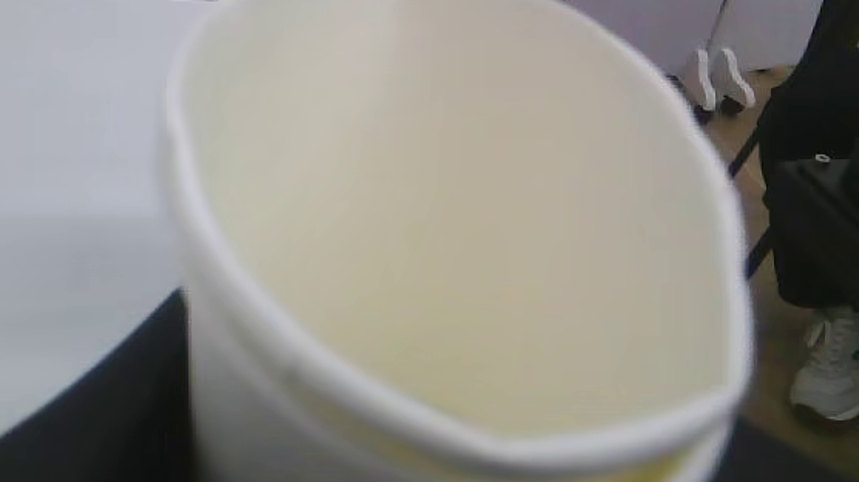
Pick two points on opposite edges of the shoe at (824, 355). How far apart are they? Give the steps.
Real size ≈ 16.9 cm
Opposite edges: (824, 312), (824, 419)
Size in the image = 419 − 312 = 107 px
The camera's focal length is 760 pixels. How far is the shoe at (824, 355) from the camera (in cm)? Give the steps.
Distance from the camera = focal length × real size / size in the image = 760 × 16.9 / 107 = 120.0 cm
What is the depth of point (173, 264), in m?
0.30
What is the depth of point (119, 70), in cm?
42.7
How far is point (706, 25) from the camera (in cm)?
189.5
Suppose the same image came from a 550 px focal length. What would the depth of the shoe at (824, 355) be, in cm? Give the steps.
Distance from the camera = focal length × real size / size in the image = 550 × 16.9 / 107 = 86.9 cm
